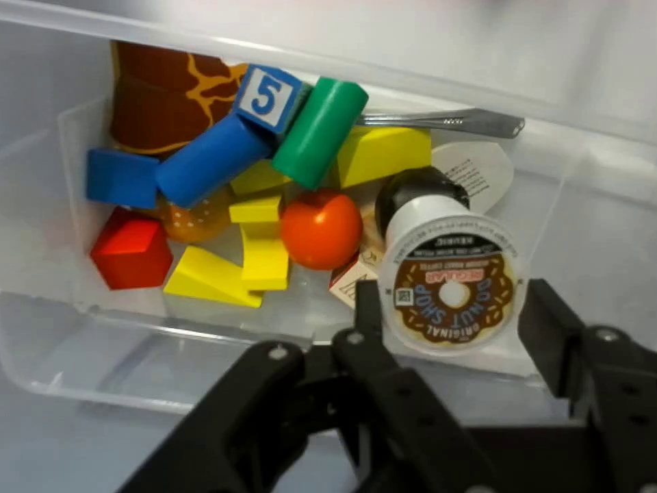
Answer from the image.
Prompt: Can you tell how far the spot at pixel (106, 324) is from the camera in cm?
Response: It's about 34.6 cm away.

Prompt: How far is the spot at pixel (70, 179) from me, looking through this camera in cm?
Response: About 28.2 cm from the camera.

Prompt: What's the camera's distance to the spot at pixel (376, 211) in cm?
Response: Approximately 30.8 cm.

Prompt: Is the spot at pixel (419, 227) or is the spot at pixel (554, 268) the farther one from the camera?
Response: The farther one is the spot at pixel (554, 268).

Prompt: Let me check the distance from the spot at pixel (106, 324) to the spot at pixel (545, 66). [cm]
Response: About 32.2 cm, straight-line.

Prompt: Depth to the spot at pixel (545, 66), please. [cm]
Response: Depth: 28.6 cm.

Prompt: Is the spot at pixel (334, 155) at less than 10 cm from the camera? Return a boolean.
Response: false

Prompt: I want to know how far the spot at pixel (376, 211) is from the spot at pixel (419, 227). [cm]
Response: The distance is about 14.4 cm.

